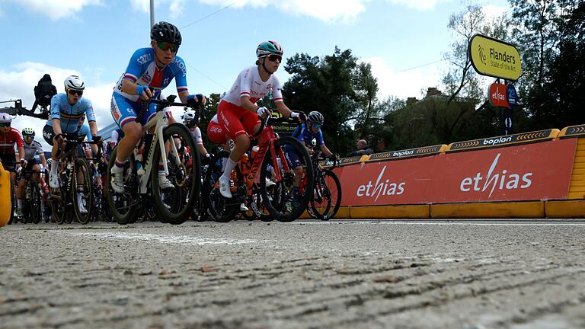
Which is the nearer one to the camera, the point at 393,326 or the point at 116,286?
the point at 393,326

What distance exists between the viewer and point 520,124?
3428cm

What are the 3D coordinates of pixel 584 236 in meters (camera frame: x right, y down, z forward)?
(1.85, 0.46, 3.54)

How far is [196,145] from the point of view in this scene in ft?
16.9

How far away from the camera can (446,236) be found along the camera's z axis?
12.1ft

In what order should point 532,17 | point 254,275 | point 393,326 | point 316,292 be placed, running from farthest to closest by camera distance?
point 532,17 → point 254,275 → point 316,292 → point 393,326

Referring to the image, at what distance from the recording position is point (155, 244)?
10.4 ft

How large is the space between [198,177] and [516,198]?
536 centimetres

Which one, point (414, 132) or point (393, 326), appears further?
point (414, 132)

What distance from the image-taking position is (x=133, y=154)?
618 cm

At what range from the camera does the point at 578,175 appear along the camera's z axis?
786 cm

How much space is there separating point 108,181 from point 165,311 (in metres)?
5.58

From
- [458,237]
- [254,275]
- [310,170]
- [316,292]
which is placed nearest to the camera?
[316,292]

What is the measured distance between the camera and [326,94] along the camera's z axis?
47.0m

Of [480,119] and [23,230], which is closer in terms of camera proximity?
[23,230]

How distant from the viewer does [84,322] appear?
1.14m

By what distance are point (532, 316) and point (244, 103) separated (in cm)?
566

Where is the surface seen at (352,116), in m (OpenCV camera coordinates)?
(5.22, -4.22, 48.75)

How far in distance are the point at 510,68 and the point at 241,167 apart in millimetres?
15001

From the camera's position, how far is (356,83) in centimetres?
4972

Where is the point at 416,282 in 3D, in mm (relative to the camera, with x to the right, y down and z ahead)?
(344, 330, 1555)

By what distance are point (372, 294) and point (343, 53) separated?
48.4m

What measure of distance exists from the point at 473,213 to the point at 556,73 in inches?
1017
